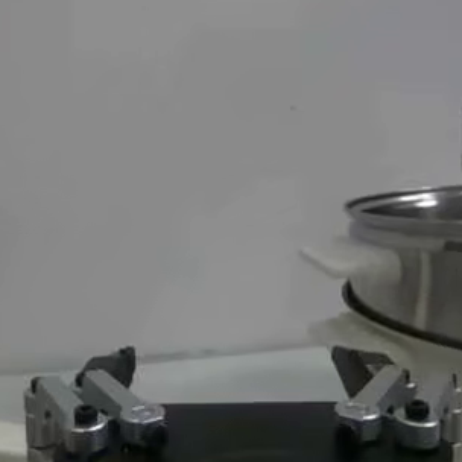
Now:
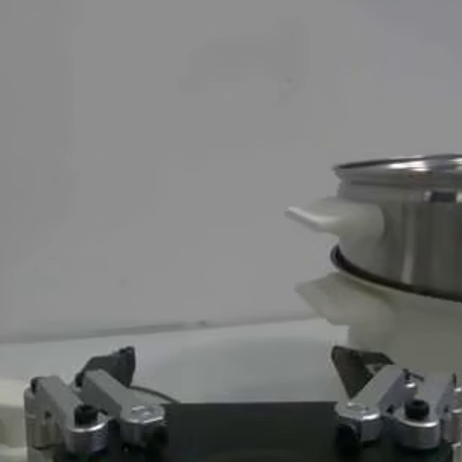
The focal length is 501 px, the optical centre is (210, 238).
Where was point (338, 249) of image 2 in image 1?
[349, 287]
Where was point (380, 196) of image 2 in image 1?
[395, 242]
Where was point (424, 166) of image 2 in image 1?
[434, 199]
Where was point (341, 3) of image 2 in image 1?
[342, 32]
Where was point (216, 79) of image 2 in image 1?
[218, 107]
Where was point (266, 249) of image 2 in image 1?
[270, 276]
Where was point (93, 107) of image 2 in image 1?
[95, 135]
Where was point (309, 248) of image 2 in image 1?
[312, 274]
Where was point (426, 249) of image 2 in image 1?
[441, 298]
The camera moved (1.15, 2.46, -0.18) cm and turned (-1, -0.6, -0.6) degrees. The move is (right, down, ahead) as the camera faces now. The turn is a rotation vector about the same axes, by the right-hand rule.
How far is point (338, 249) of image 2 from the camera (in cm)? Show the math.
Same point in image 1: (349, 287)
Lens distortion: small
Corrected for the turn = (349, 287) rotated by (1, 0.6, 0.6) degrees = (354, 280)
Shift in y = 280 − 249 = 31 px
Pixels from centre = 280 − 238 = 42 px
Depth = (focal length × move down − pixels from centre × move ahead) / shift = (501 × 2.46 − 42 × (-0.18)) / 31 = (1232.46 − (-7.56)) / 31 = 1240.02 / 31 = 40.0 cm
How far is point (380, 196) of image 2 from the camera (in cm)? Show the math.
Same point in image 1: (395, 242)
Lens distortion: small
Corrected for the turn = (395, 242) rotated by (1, 0.6, 0.6) degrees = (401, 235)
Shift in y = 235 − 196 = 39 px
Pixels from centre = 235 − 238 = -3 px
Depth = (focal length × move down − pixels from centre × move ahead) / shift = (501 × 2.46 − (-3) × (-0.18)) / 39 = (1232.46 − 0.54) / 39 = 1231.92 / 39 = 31.6 cm
